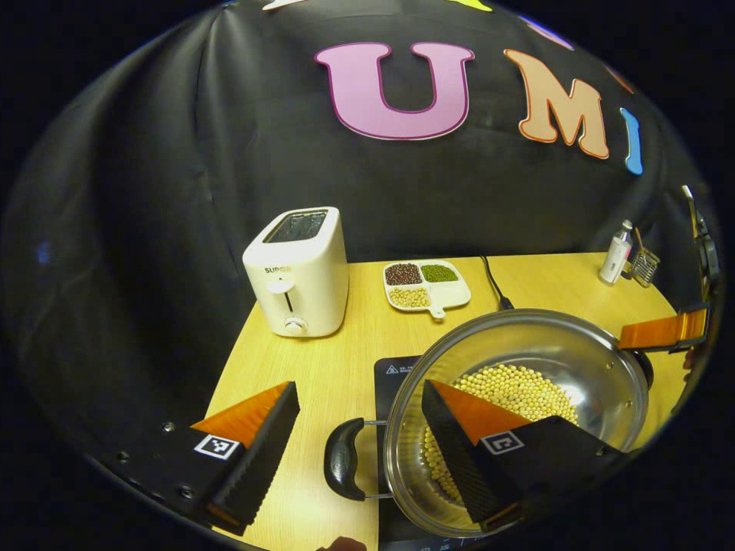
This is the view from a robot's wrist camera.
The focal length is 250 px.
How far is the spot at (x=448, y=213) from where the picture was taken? ~50.1 centimetres
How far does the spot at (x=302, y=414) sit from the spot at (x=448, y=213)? ~50.3 centimetres
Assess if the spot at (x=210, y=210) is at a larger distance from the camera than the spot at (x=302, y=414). yes
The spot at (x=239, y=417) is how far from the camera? ~8.5 centimetres
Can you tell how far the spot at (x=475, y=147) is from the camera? ~39.6 centimetres
